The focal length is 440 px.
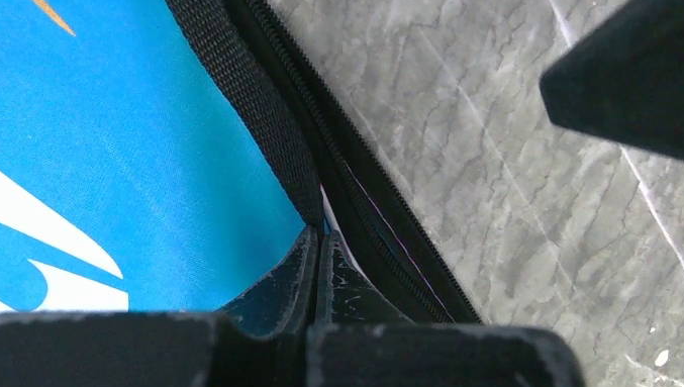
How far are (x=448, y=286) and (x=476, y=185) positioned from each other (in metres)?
0.040

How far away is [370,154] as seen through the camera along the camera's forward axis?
15.3 centimetres

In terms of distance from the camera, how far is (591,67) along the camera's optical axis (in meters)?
0.063

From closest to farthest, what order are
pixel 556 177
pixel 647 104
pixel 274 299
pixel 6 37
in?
pixel 647 104
pixel 274 299
pixel 6 37
pixel 556 177

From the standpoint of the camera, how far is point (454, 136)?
0.155 m

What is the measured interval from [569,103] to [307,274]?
63 mm

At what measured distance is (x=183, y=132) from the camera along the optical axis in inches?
5.58

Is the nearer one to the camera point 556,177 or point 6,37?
point 6,37

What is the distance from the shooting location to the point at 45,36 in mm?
131

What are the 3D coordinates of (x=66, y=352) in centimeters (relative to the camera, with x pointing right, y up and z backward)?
(-2.1, -1.2, -3.3)

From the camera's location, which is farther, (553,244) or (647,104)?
(553,244)

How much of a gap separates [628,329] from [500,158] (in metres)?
0.096

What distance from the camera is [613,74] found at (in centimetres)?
6.1

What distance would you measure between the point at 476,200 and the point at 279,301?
3.97 inches

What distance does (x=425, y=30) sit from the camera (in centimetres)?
14.5

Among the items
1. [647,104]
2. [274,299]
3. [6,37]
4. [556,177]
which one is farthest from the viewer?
[556,177]

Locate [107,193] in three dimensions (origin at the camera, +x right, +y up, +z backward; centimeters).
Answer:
(-7.8, 0.0, -14.4)

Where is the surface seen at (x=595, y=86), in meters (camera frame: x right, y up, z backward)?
(0.038, 0.016, -0.064)

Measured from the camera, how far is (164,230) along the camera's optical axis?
0.491 ft

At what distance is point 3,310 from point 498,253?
179 mm

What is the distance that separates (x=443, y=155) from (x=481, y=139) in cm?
1.5

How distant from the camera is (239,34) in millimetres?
137

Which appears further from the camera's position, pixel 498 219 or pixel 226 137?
pixel 498 219
